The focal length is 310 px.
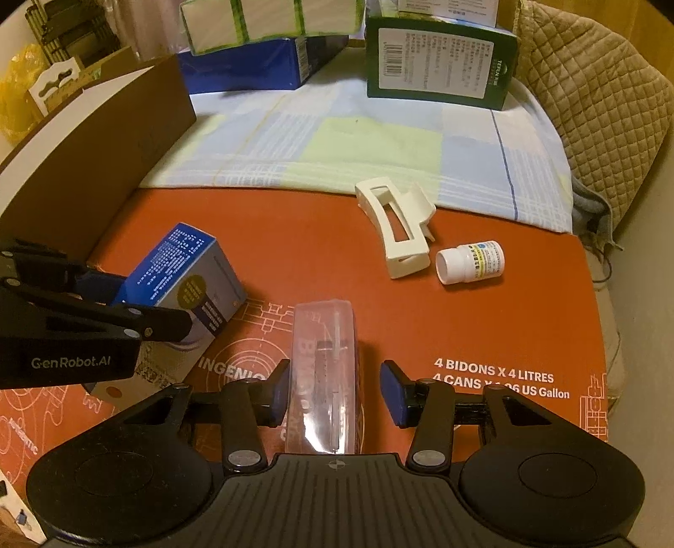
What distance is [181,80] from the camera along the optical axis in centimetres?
32.1

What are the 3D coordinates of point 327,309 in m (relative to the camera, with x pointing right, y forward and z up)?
(-0.004, 0.141, -0.008)

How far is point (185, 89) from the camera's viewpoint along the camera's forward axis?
0.335 meters

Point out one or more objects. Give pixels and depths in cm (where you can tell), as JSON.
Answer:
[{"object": "green box", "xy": [438, 63], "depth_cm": 32.0}, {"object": "blue box", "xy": [253, 63], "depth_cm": 37.7}, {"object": "clear plastic case", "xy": [324, 371]}, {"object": "small white pill bottle", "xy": [470, 261], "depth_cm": 20.6}]

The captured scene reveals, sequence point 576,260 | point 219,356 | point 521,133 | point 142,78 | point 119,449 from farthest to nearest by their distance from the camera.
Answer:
1. point 521,133
2. point 142,78
3. point 576,260
4. point 219,356
5. point 119,449

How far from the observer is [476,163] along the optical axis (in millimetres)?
296

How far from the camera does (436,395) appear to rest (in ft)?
0.286

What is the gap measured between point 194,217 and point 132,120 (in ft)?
0.530

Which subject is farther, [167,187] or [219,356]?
[167,187]

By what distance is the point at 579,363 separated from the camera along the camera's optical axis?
183 millimetres

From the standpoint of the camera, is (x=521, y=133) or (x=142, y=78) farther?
(x=521, y=133)

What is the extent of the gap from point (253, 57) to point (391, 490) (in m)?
0.519

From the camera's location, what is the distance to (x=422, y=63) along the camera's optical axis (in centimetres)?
32.4

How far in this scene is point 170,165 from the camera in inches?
12.98

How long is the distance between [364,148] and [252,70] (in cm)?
25.9

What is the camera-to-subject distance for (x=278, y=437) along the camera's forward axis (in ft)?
0.511

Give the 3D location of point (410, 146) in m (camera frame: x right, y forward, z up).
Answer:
(0.080, 0.313, 0.158)

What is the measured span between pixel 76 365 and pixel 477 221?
0.973 ft
